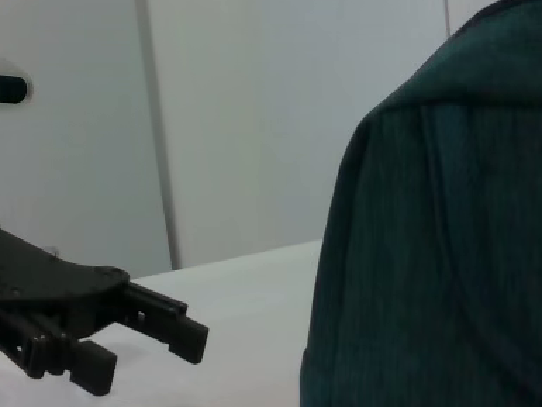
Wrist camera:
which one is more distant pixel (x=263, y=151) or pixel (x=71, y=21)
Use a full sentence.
Checking pixel (x=263, y=151) against pixel (x=71, y=21), the farther from the camera turns out to be pixel (x=71, y=21).

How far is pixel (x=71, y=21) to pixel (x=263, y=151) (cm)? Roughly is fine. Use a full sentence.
Measured point to point, pixel (x=71, y=21) and pixel (x=263, y=151) are 50 cm apart.

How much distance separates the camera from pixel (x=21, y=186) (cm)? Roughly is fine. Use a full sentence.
In camera coordinates, pixel (x=21, y=186) has a depth of 142 cm.

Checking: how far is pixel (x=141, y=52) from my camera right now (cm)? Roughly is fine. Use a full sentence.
As far as I can tell, pixel (x=141, y=52) is 145 cm from the camera.

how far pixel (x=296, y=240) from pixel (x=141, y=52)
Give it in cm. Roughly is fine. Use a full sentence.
The estimated distance from pixel (x=141, y=52) to pixel (x=296, y=240) is 53 cm.

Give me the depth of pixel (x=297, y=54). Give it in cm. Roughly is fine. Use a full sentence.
The z-distance from the camera to pixel (x=297, y=54) is 100 cm.

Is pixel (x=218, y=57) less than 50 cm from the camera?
no

